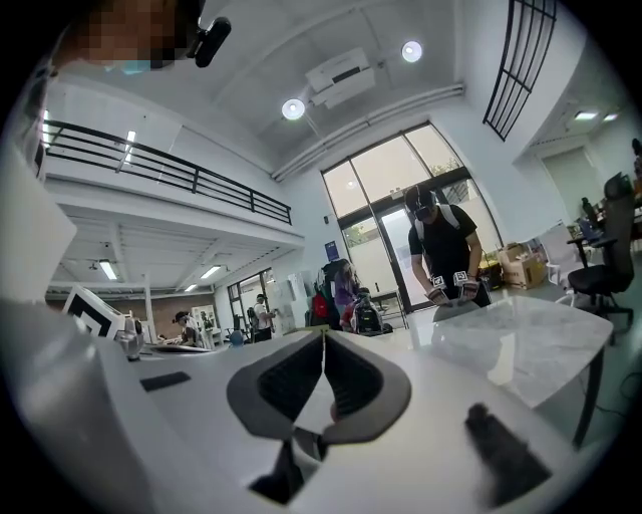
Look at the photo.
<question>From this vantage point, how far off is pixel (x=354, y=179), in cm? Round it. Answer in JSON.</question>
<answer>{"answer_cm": 392}</answer>
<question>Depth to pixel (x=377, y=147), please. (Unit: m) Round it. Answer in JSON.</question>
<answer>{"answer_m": 3.67}</answer>
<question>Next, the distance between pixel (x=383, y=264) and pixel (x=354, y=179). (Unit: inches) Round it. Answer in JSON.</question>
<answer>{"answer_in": 97}</answer>
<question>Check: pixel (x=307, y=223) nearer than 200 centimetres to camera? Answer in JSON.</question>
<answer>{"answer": false}</answer>
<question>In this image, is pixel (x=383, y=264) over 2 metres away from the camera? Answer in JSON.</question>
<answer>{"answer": true}</answer>
